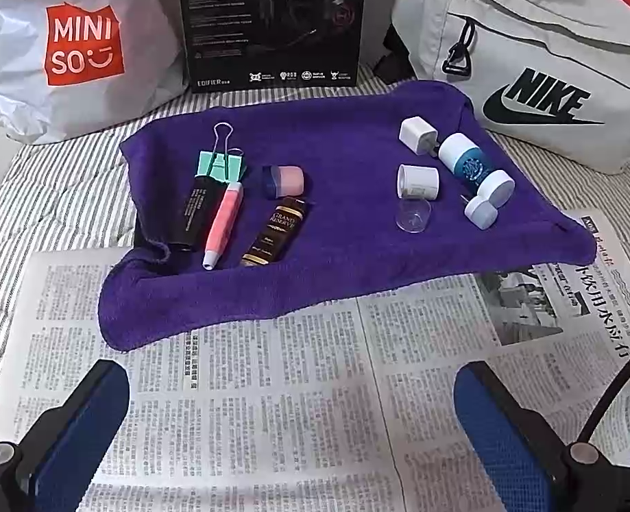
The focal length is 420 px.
Give me the range from the camera to the green binder clip at (221, 160). Measure in inches. 14.3 inches.
Does the white Miniso bag at (58, 18) lie farther from the camera than the spot at pixel (551, 133)? No.
When you look at this photo, can you tell me which of the two, the small white jar at (418, 183) or the purple towel at (353, 251), is positioned farther away from the camera that took it? The small white jar.
Which one is more distant from the lens: the black tube at (195, 206) or the spot at pixel (371, 251)? The black tube at (195, 206).
Depth estimate for the pink-capped jar at (284, 180), please. Measure in inches. 13.6 inches.
Is the newspaper at (284, 458) in front of the blue-and-white bottle at (470, 165), as seen from the camera? Yes.
Is the brown tube at (275, 229) more distant from the camera than 22 inches? No.
Tell me the distance between the camera and the grey Nike bag at (537, 74). Measure in inches. 14.8 inches.
